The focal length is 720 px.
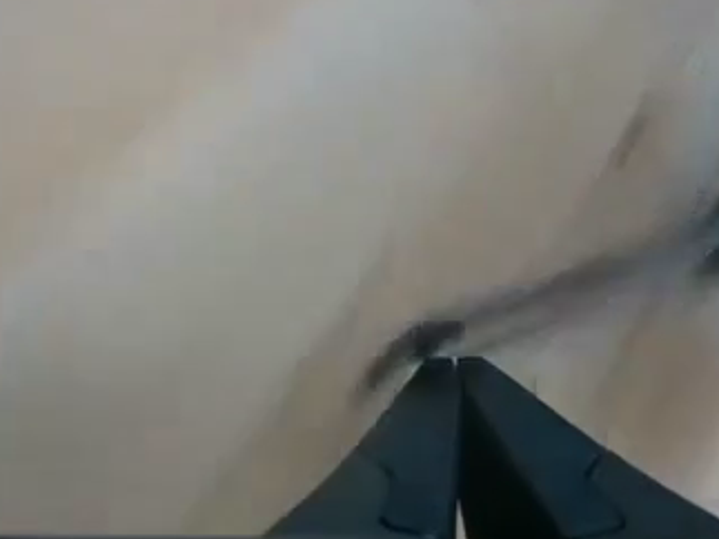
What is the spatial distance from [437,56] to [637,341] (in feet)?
0.238

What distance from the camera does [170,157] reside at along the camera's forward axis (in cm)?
11.4

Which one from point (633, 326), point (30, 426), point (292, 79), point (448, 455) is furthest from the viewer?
point (633, 326)

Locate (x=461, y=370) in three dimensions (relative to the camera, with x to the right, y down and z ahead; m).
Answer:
(0.014, 0.014, 0.100)

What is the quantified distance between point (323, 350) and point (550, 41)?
8.9 centimetres

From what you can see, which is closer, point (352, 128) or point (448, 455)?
point (448, 455)

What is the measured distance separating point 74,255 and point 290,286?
1.29 inches

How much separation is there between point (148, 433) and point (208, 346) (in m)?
0.015

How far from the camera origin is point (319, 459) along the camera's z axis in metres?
0.111

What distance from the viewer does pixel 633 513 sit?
60 mm

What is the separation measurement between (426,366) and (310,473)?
0.025m

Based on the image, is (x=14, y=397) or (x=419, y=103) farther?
(x=419, y=103)

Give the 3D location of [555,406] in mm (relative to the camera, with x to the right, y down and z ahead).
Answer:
(38, 26, 137)

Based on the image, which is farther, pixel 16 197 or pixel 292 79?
pixel 292 79

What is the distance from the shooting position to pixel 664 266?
15.8cm

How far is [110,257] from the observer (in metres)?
0.107

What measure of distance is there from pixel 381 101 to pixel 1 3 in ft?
0.208

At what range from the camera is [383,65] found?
136 millimetres

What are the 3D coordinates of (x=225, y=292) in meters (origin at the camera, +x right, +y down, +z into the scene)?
(-0.021, 0.004, 0.114)

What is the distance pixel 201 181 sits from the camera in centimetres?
11.6

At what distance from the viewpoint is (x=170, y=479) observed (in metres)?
0.101

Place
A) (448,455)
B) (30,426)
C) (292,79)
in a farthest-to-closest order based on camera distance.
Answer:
(292,79) → (30,426) → (448,455)

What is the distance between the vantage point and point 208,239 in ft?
0.375
